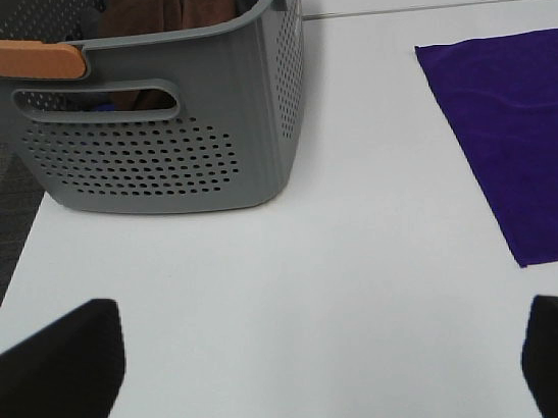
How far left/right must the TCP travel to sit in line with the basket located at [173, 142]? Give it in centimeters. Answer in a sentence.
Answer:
The side offset from the fingertips to the basket located at [173, 142] works out to 11.4 cm left.
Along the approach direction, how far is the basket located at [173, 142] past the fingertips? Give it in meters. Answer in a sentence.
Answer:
Measured along the approach axis, the fingertips are short of the basket located at [173, 142] by 0.286 m.
